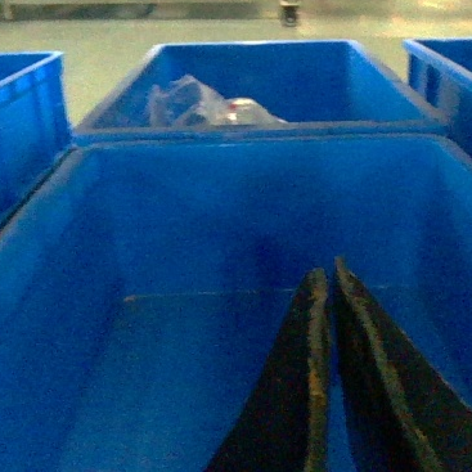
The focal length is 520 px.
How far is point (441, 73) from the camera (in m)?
0.740
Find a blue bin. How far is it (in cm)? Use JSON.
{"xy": [364, 95], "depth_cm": 76.0}
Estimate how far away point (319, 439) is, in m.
0.060
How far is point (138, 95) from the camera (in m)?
0.664
